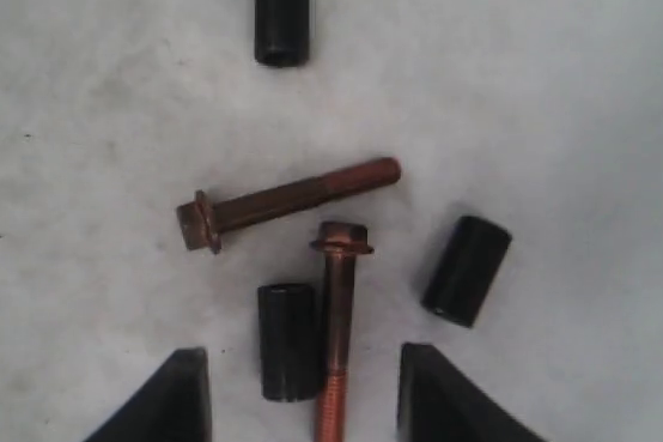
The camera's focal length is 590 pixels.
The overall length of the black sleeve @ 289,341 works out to 0.037 metres.
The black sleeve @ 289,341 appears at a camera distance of 0.189 metres.
